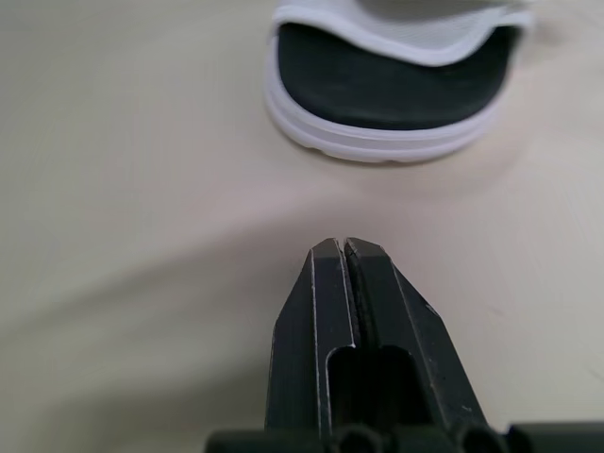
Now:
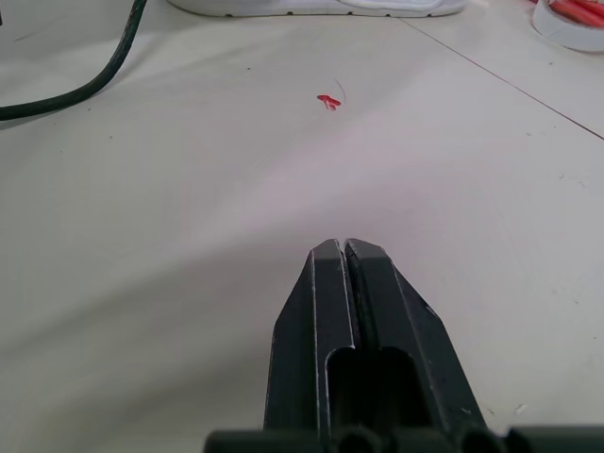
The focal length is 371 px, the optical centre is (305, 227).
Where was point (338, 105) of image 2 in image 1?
moved
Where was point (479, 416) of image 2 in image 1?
on the gripper
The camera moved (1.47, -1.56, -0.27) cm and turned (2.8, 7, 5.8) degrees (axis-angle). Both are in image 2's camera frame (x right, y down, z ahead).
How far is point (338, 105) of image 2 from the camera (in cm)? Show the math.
Match in image 1: it moved, so can't triangulate
Estimated depth ≈ 18.4 cm
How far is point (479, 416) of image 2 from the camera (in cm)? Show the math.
Match in image 1: it moves with the camera, so can't triangulate
Estimated depth ≈ 5.5 cm
